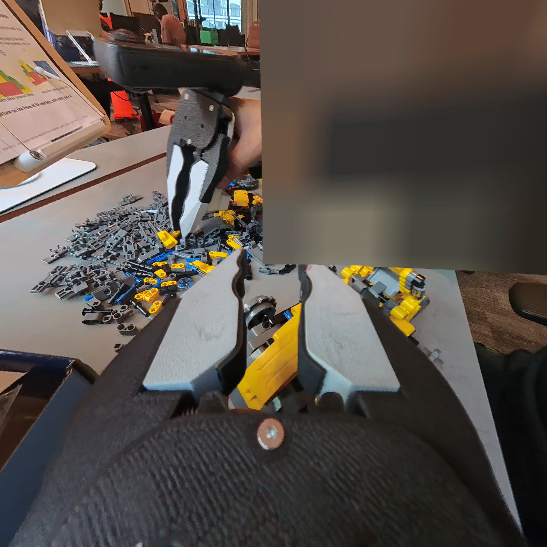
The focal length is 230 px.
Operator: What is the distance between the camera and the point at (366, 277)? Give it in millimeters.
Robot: ~188 mm.
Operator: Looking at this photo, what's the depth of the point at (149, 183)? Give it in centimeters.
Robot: ~42.2 cm.
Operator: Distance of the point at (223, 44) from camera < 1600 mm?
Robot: No.
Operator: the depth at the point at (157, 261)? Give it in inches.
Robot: ~10.6 in.
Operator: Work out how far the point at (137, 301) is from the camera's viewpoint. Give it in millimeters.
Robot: ~225 mm.
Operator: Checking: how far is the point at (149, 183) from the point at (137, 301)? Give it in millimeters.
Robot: ~291 mm.
